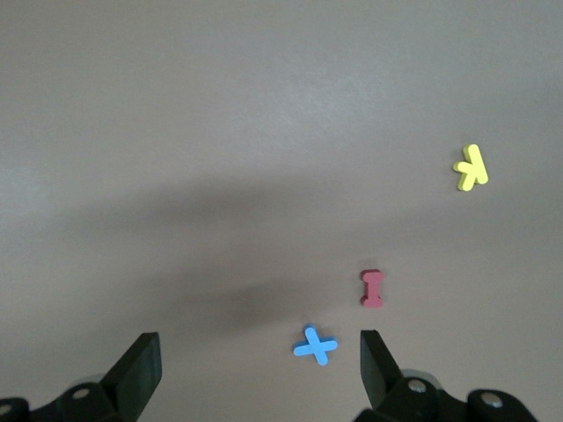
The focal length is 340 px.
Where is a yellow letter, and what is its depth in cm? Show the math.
Pixel: (471, 168)
Edges: (462, 151), (474, 184)
Size in the image = sqrt((474 - 462)**2 + (184 - 151)**2) = 35 px
Actual size ~ 2.9 cm
Depth = focal length * actual size / size in the image = 340 * 2.9 / 35 = 28.2 cm
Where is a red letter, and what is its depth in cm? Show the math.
Pixel: (372, 289)
Edges: (372, 269), (372, 308)
Size in the image = 308 - 269 = 39 px
Actual size ~ 3.4 cm
Depth = focal length * actual size / size in the image = 340 * 3.4 / 39 = 29.6 cm
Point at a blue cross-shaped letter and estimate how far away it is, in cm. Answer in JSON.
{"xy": [315, 345], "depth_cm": 29.4}
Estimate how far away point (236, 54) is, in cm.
25.5
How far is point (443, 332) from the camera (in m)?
0.30
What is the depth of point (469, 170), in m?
0.27
